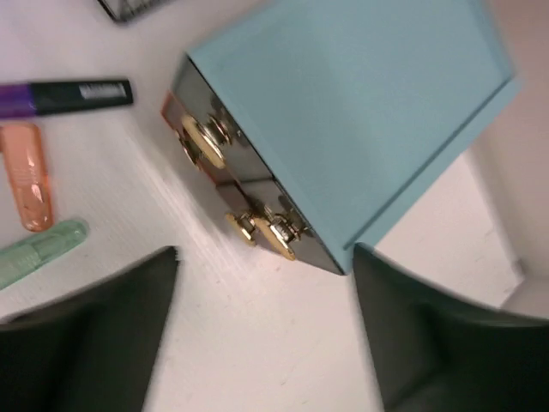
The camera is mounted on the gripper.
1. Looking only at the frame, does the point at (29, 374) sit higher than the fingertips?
no
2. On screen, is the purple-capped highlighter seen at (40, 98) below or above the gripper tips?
above
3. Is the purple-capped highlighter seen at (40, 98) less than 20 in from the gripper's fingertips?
yes
